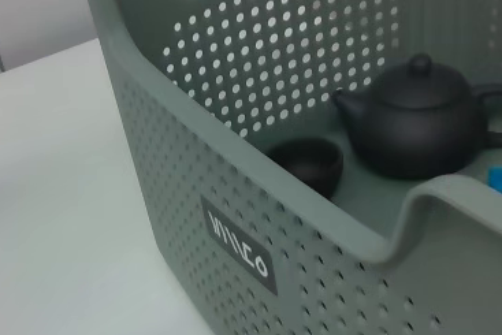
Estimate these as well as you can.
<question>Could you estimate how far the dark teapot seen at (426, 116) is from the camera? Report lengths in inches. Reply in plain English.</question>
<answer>Somewhere near 18.9 inches.</answer>
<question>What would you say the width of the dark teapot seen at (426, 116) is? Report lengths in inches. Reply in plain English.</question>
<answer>Somewhere near 3.7 inches.</answer>
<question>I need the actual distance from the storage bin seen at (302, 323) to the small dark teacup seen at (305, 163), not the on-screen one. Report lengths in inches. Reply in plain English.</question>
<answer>Somewhere around 8.7 inches.</answer>
